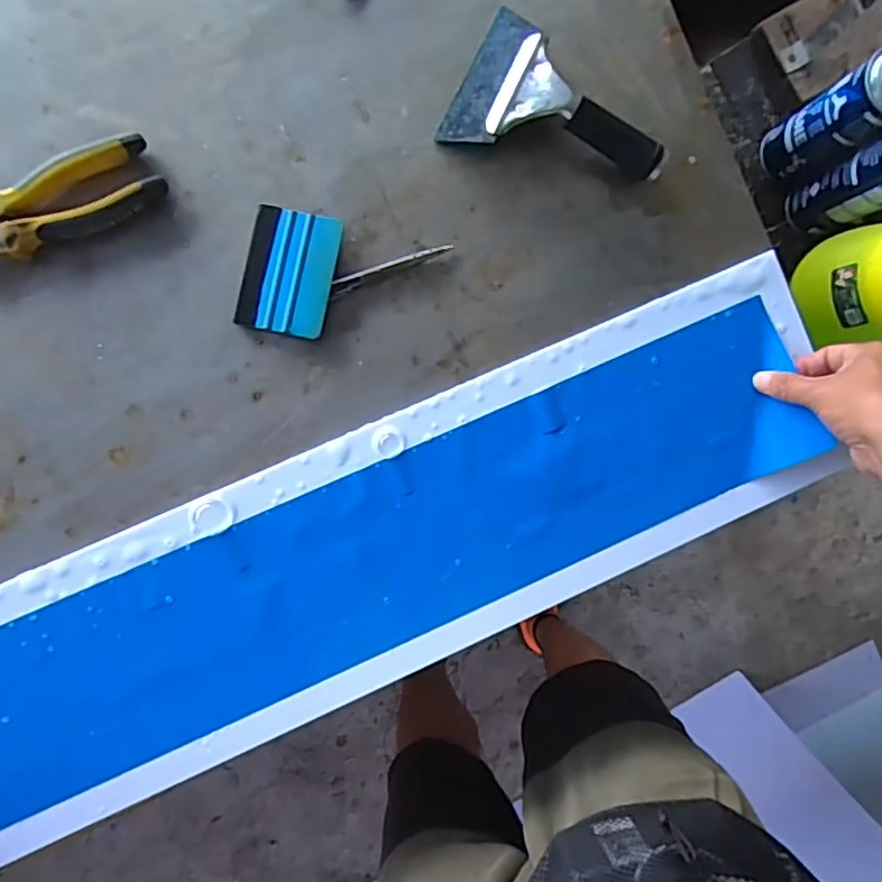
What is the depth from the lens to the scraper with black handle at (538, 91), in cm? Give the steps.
Edge pixels: (467, 72), (658, 171)
Actual size across the line of sight ≈ 17.5 cm
Size in pixels = √((658 - 467)² + (171 - 72)²) = 215 px
Focal length ≈ 620 px
Distance = focal length × actual size / size in pixels = 620 × 17.5 / 215 = 50.5 cm
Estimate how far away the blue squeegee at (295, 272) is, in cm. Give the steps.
Edge pixels: (302, 211), (276, 334)
Actual size across the line of sight ≈ 10.0 cm
Size in pixels = √((302 - 276)² + (334 - 211)²) = 126 px
Distance = focal length × actual size / size in pixels = 620 × 10.0 / 126 = 49.2 cm
